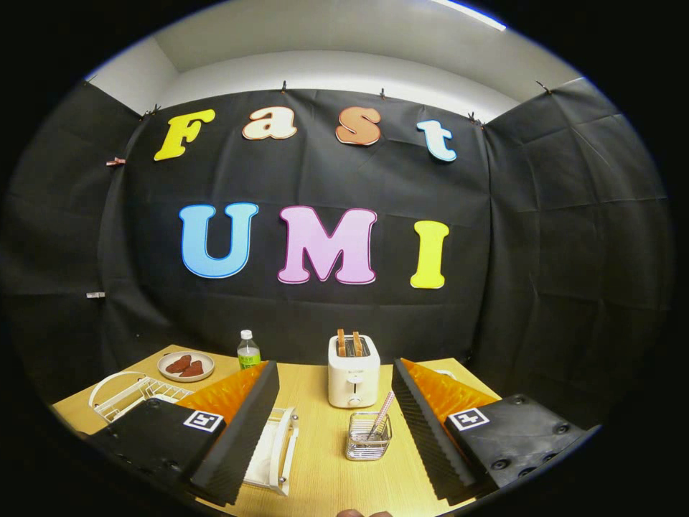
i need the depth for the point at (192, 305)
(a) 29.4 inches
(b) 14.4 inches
(a) 29.4 inches

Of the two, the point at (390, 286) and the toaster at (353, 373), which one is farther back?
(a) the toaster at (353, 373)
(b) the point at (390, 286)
(b) the point at (390, 286)

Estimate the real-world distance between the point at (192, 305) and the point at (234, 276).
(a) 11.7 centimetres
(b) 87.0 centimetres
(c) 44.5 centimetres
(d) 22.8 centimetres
(d) 22.8 centimetres

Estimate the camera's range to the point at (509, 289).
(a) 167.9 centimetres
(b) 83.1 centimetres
(b) 83.1 centimetres

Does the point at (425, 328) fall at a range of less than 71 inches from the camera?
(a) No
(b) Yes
(b) Yes

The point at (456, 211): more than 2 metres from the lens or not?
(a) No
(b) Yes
(a) No

